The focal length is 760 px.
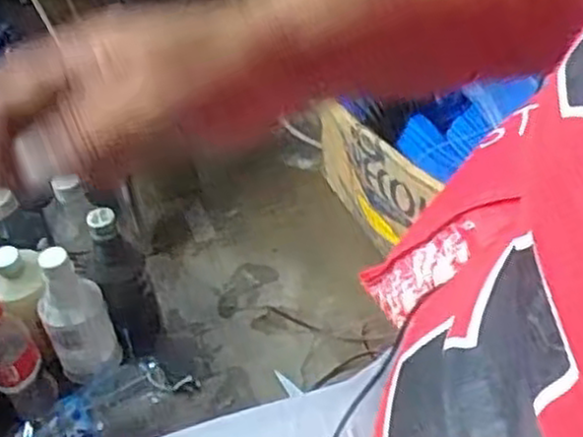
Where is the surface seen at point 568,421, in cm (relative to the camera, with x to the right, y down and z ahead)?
(5.8, 4.2, 16.1)

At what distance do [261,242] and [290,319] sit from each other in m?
0.129

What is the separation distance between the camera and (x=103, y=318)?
2.636 feet

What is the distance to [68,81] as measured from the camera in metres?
0.282

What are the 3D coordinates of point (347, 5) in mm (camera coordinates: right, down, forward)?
(22, -86, 308)

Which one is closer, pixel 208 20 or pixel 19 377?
pixel 208 20

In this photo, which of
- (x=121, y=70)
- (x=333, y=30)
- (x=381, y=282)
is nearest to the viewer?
(x=121, y=70)

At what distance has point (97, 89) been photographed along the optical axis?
0.281m

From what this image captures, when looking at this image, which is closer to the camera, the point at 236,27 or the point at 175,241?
the point at 236,27

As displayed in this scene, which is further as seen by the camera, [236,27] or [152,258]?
[152,258]

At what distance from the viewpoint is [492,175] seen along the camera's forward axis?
0.565 meters

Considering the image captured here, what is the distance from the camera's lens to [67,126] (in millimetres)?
284

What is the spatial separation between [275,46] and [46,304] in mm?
553

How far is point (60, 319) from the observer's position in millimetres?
771

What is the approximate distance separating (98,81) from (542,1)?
182mm

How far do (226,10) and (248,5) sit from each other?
0.010 metres

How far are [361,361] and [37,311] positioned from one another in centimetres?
35.7

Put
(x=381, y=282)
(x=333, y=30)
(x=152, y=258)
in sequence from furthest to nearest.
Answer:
(x=152, y=258)
(x=381, y=282)
(x=333, y=30)

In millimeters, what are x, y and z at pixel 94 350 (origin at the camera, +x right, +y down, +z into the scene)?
(-214, 144, 819)

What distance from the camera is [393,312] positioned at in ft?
2.069

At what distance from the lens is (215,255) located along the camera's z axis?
38.76 inches

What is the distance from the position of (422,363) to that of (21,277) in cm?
63.5

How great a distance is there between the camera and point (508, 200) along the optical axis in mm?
535
